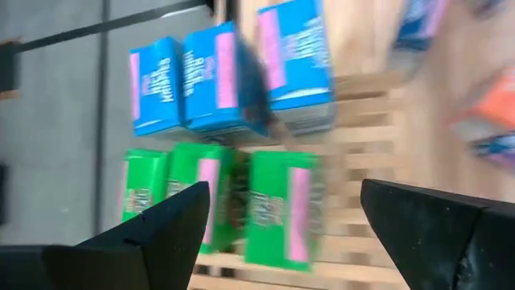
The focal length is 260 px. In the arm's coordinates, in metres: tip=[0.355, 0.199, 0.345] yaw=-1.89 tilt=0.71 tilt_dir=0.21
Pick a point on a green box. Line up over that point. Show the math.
Green box: at (283, 230)
Going straight down, the gripper lands at: (309, 198)
Offset right in the image ≈ -0.015 m
Offset up in the image ≈ -0.018 m
Image right, in the arm's axes = (cos(yaw), sin(yaw)) = (cos(-1.89), sin(-1.89)) = (-0.314, -0.949)
Image up, in the arm's axes = (-sin(yaw), cos(yaw)) = (0.949, -0.314)
Move = offset right × image right + offset up × image up = -0.015 × (-0.314, -0.949) + (-0.018) × (0.949, -0.314) = (-0.012, 0.020) m
Goal = tip + move = (0.355, 0.199) + (-0.012, 0.020) = (0.343, 0.219) m
Length of the move = √((-0.012)² + 0.020²) = 0.023 m
Lined up before the move (within 0.02 m)? 0.023 ≥ 0.02, so no
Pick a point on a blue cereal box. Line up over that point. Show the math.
Blue cereal box: at (292, 24)
Going straight down, the gripper lands at: (309, 198)
Offset right in the image ≈ -0.002 m
Offset up in the image ≈ 0.107 m
Image right, in the arm's axes = (cos(yaw), sin(yaw)) = (cos(-1.89), sin(-1.89)) = (-0.314, -0.949)
Image up, in the arm's axes = (-sin(yaw), cos(yaw)) = (0.949, -0.314)
Move = offset right × image right + offset up × image up = -0.002 × (-0.314, -0.949) + 0.107 × (0.949, -0.314) = (0.102, -0.032) m
Goal = tip + move = (0.355, 0.199) + (0.102, -0.032) = (0.457, 0.167) m
Length of the move = √(0.102² + (-0.032)²) = 0.107 m
Lined up before the move (within 0.02 m)? 0.107 ≥ 0.02, so no
